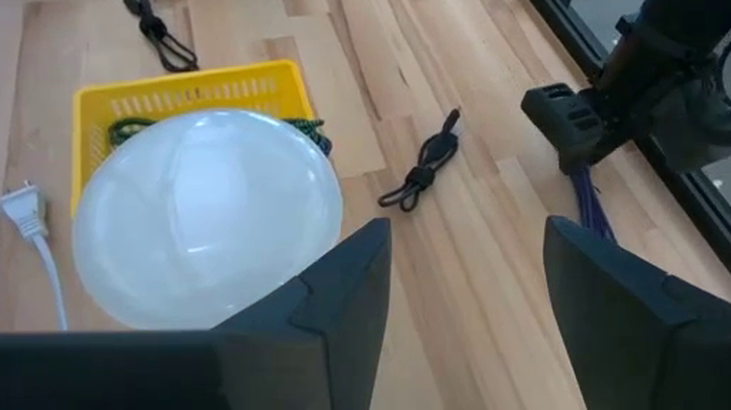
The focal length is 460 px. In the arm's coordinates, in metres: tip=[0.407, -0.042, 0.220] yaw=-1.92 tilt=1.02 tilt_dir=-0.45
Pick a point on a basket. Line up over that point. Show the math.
Basket: pixel (262, 87)
Where the gripper would land: (389, 403)
Offset right in the picture: about -0.118 m
Offset up in the picture: about 0.217 m
Picture right, in the arm's axes = (cos(yaw), sin(yaw)) = (cos(-1.92), sin(-1.92)) = (-0.342, -0.940)
Picture up, in the arm's axes = (-sin(yaw), cos(yaw)) = (0.940, -0.342)
Move = offset right * picture right + offset up * picture up = -0.118 * (-0.342, -0.940) + 0.217 * (0.940, -0.342) = (0.244, 0.037) m
Target = tip + move = (0.407, -0.042) + (0.244, 0.037) = (0.651, -0.005) m
Distance to move = sqrt(0.244^2 + 0.037^2) = 0.247 m
Lined up already (within 0.02 m)? 0.247 >= 0.02, so no
